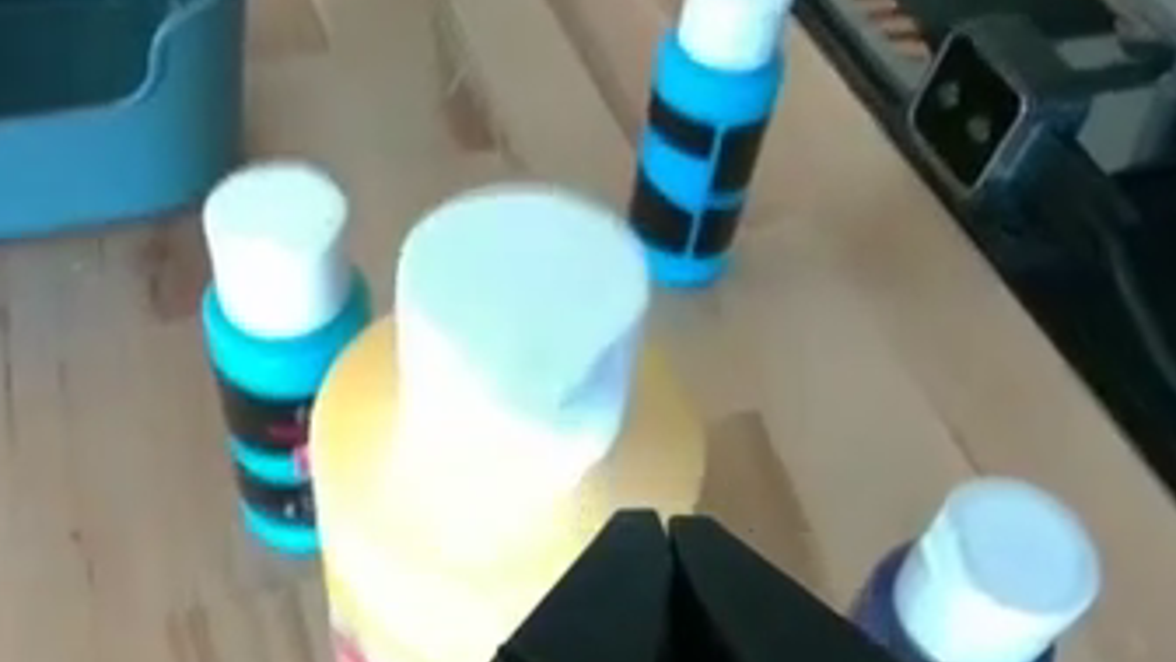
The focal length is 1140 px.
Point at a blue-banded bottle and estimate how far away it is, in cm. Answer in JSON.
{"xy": [285, 295], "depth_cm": 21.5}
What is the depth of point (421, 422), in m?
0.126
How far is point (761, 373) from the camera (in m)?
0.333
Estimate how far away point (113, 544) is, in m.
0.277
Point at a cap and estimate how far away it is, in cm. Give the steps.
Position in the image: (999, 569)
Endpoints: (933, 523), (1056, 638)
Size in pixels = √((1056 - 933)² + (638 - 523)²) = 168 px
Physical size ≈ 2.5 cm
Depth = focal length · physical size / size in pixels = 1140 · 2.5 / 168 = 17.0 cm
